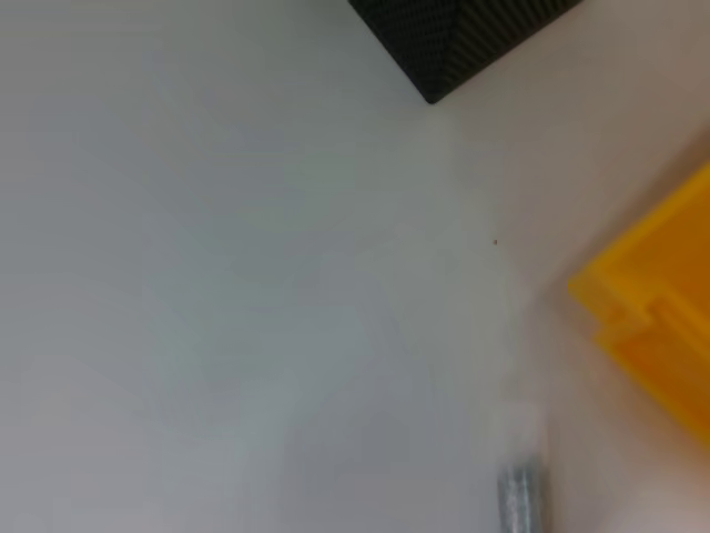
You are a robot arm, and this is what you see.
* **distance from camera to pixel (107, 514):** 18.5 cm
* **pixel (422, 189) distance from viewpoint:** 20.5 cm
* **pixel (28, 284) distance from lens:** 19.6 cm
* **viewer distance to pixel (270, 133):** 20.7 cm
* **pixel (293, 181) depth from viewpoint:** 20.4 cm
